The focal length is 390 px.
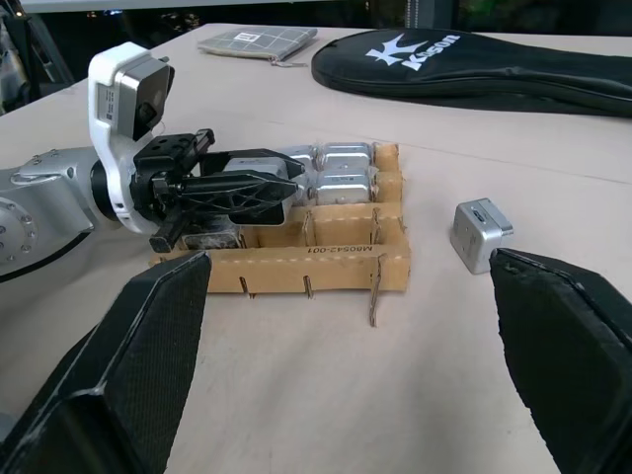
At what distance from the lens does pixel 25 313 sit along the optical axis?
0.938 ft

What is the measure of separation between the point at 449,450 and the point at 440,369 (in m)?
0.042

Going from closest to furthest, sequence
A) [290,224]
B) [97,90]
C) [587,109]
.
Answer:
[97,90], [290,224], [587,109]

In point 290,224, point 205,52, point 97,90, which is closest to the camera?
point 97,90

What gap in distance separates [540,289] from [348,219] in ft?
0.671

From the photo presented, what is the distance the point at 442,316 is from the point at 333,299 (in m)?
0.070

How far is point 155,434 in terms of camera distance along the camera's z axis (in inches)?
2.64

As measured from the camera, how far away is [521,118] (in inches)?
16.55

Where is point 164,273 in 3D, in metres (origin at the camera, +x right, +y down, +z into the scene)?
(-0.030, 0.008, 0.079)

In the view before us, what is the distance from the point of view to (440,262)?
27.4 cm

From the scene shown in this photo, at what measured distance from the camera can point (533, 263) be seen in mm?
83

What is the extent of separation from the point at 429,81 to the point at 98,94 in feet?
1.186

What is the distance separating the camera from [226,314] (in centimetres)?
26.8

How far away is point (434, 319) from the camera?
239 mm

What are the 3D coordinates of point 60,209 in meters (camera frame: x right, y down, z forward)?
(-0.162, -0.016, 0.251)

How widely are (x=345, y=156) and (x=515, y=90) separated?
231 millimetres

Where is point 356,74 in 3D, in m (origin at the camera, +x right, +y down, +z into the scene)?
(0.058, -0.205, 0.499)

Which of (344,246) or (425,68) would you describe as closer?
(344,246)

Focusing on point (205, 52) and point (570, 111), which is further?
point (205, 52)

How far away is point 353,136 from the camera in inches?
17.10

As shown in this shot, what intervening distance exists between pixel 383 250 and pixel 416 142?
0.672 ft

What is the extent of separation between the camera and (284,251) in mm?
260

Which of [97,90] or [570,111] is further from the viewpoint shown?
[570,111]
